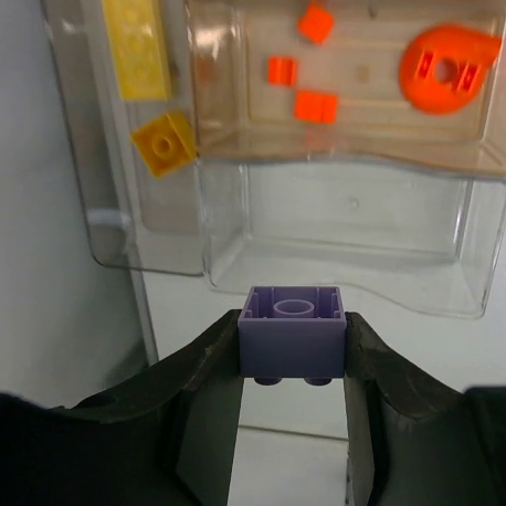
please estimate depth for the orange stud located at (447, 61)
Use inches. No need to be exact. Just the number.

9

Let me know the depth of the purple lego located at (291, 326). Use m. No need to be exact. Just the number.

0.13

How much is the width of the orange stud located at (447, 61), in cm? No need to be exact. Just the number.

5

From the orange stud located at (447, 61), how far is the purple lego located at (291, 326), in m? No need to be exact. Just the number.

0.18

